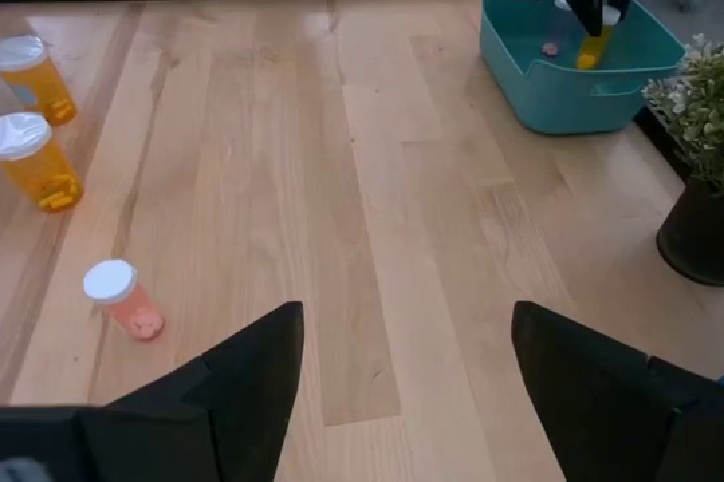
[request] Which is safer from a crop that removes the top part of the photo, the pink bottle near (114, 289) or the white cap near (16, 134)?
[reply] the pink bottle
[request] After rotating the image 180 degrees, would the white cap near (16, 134) be shown lower than the pink bottle near (114, 289)?
[reply] yes
